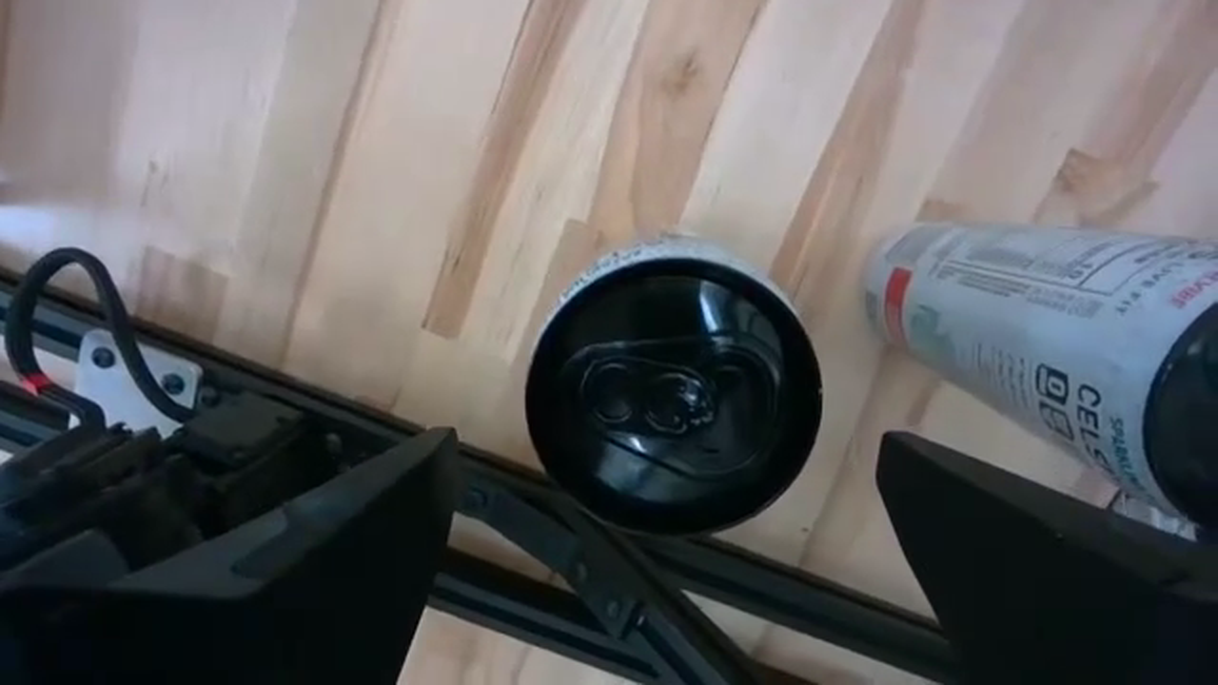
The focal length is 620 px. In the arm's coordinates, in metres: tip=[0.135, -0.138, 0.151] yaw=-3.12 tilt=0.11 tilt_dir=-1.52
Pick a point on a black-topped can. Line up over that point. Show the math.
Black-topped can: at (674, 389)
Going straight down, the gripper lands at: (668, 442)
Error right in the picture ≈ 0.000 m
Error up in the picture ≈ 0.010 m
Picture right, in the arm's axes = (cos(yaw), sin(yaw)) = (cos(-3.12), sin(-3.12)) = (-1.000, -0.022)
Picture up, in the arm's axes = (-sin(yaw), cos(yaw)) = (0.022, -1.000)
Move = error right * picture right + error up * picture up = 0.000 * (-1.000, -0.022) + 0.010 * (0.022, -1.000) = (0.000, -0.010) m
Goal = tip + move = (0.135, -0.138) + (0.000, -0.010) = (0.135, -0.148) m
Length of the move = sqrt(0.000^2 + (-0.010)^2) = 0.010 m
Lined up already (within 0.02 m)? 0.010 < 0.02, so yes
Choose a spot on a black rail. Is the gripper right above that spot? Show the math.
Black rail: at (628, 569)
Going straight down, the gripper lands at: (668, 442)
Error right in the picture ≈ -0.006 m
Error up in the picture ≈ -0.096 m
Picture right, in the arm's axes = (cos(yaw), sin(yaw)) = (cos(-3.12), sin(-3.12)) = (-1.000, -0.022)
Picture up, in the arm's axes = (-sin(yaw), cos(yaw)) = (0.022, -1.000)
Move = error right * picture right + error up * picture up = -0.006 * (-1.000, -0.022) + (-0.096) * (0.022, -1.000) = (0.004, 0.096) m
Goal = tip + move = (0.135, -0.138) + (0.004, 0.096) = (0.139, -0.042) m
Length of the move = sqrt(0.004^2 + 0.096^2) = 0.096 m
Lined up (within 0.02 m)? 0.096 >= 0.02, so no
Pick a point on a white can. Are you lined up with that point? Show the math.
White can: at (1066, 352)
Going straight down, the gripper lands at: (668, 442)
Error right in the picture ≈ 0.087 m
Error up in the picture ≈ 0.011 m
Picture right, in the arm's axes = (cos(yaw), sin(yaw)) = (cos(-3.12), sin(-3.12)) = (-1.000, -0.022)
Picture up, in the arm's axes = (-sin(yaw), cos(yaw)) = (0.022, -1.000)
Move = error right * picture right + error up * picture up = 0.087 * (-1.000, -0.022) + 0.011 * (0.022, -1.000) = (-0.087, -0.013) m
Goal = tip + move = (0.135, -0.138) + (-0.087, -0.013) = (0.048, -0.151) m
Length of the move = sqrt((-0.087)^2 + (-0.013)^2) = 0.088 m
Lined up (within 0.02 m)? 0.088 >= 0.02, so no
